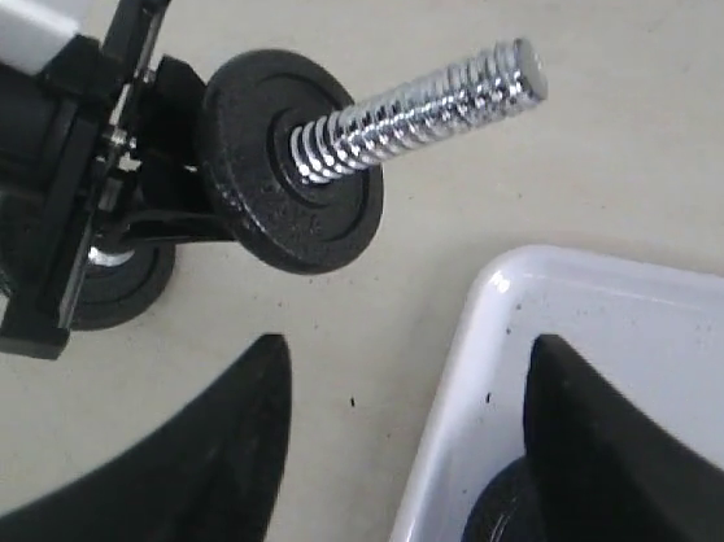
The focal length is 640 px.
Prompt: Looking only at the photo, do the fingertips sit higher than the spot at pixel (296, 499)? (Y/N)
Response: Y

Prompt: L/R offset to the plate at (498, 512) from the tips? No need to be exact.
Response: 0.03 m to the right

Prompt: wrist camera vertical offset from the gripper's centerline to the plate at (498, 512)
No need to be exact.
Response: 0.12 m down

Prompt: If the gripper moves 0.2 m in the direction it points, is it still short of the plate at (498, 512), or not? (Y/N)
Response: N

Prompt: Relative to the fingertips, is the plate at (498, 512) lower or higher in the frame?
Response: lower

